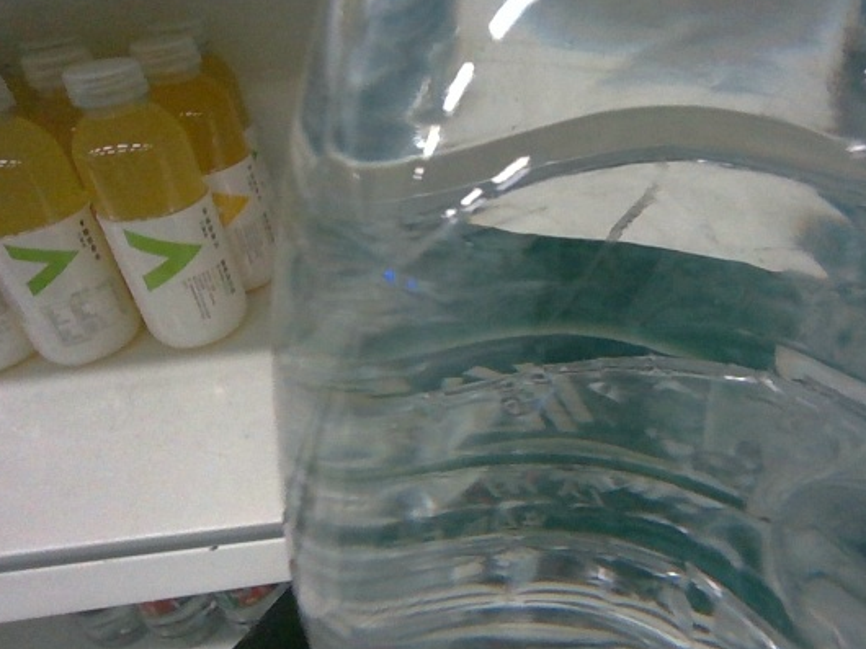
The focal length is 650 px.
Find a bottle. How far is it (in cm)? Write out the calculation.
Location: (134, 159)
Edge pixels: (93, 61), (211, 341)
Span in the image = sqrt((211 - 93)^2 + (341 - 61)^2) = 304 px
True span: about 18.3 cm
Depth = focal length * true span / span in the image = 650 * 18.3 / 304 = 39.1 cm
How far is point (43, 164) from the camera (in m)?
0.378
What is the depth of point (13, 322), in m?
0.424
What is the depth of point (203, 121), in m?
0.407
